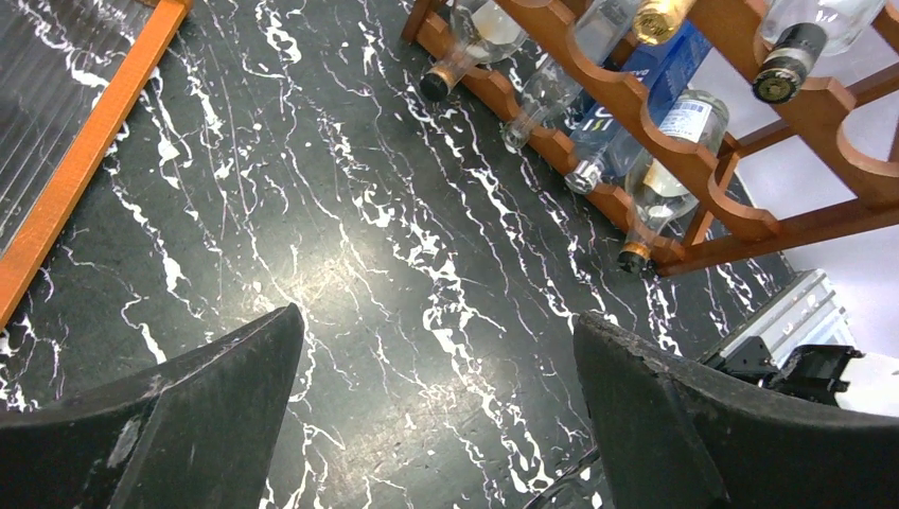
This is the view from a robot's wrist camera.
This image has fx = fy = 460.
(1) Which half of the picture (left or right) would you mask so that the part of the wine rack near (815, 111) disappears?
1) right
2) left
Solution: 1) right
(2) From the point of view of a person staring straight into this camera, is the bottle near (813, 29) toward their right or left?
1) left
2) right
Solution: 1) left
